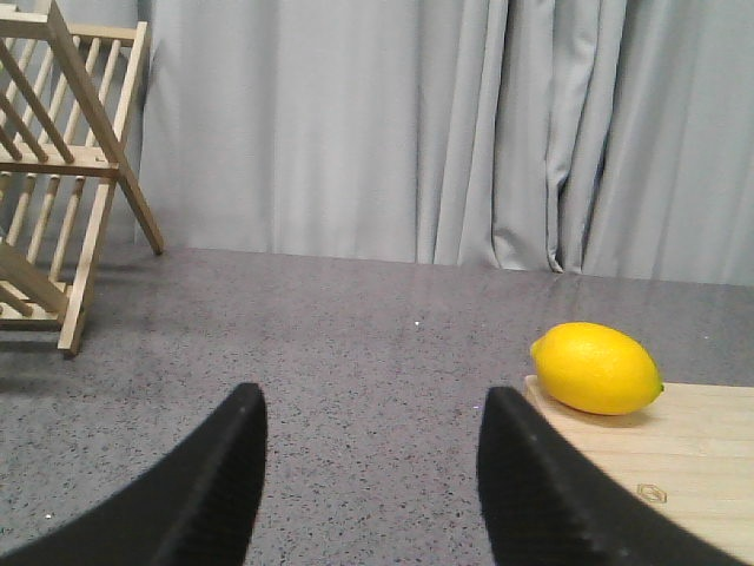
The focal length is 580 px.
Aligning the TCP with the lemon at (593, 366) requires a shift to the right.
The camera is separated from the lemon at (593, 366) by sixteen inches.
